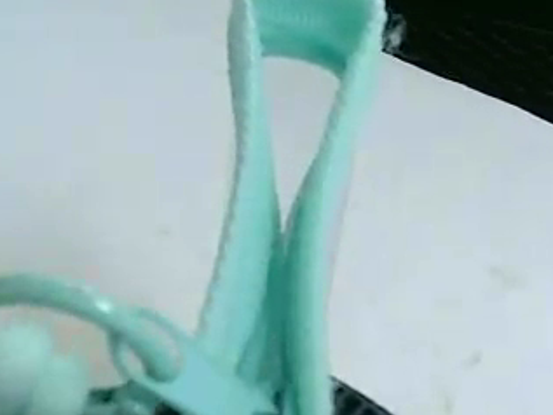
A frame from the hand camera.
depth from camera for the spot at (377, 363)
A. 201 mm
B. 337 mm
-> B
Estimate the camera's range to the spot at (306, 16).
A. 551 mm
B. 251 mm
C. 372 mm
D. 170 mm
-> D
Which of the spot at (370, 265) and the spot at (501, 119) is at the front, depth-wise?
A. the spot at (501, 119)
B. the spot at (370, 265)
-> B
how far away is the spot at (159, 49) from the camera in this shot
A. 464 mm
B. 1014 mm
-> A
